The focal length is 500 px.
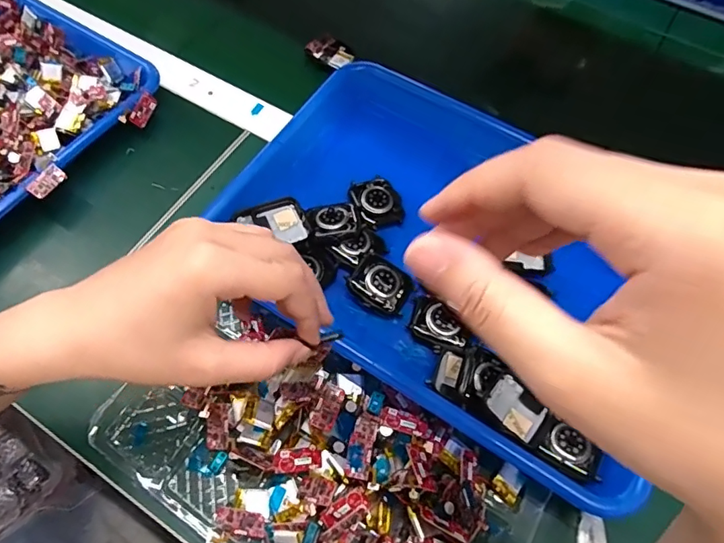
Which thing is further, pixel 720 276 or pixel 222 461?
pixel 222 461

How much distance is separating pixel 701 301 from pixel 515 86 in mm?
1119

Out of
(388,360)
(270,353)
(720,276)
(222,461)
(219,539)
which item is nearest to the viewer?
(720,276)

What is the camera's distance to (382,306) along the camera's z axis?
14.14 inches

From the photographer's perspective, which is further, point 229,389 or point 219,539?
point 229,389

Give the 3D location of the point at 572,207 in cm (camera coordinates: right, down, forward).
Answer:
(5.1, -1.6, 13.8)

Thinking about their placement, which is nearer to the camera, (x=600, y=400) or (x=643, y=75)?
(x=600, y=400)

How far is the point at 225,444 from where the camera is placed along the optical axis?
0.311m

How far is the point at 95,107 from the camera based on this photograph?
16.24 inches

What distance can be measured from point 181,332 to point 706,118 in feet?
3.417

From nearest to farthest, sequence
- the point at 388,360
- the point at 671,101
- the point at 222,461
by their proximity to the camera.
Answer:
the point at 222,461 → the point at 388,360 → the point at 671,101

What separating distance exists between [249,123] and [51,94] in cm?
17.3

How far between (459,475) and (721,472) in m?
0.198

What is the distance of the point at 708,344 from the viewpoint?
0.419 ft

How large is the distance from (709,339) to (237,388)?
0.859ft

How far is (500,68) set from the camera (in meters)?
1.133

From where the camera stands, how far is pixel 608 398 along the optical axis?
0.139 metres

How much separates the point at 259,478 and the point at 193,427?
57 millimetres

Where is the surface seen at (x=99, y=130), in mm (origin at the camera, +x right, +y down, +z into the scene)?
(-225, -121, 401)

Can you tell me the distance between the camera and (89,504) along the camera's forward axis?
428 mm

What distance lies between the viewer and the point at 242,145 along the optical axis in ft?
1.458

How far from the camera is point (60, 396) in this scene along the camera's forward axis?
299mm

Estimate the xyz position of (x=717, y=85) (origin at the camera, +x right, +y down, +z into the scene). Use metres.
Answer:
(0.567, -0.303, 0.939)
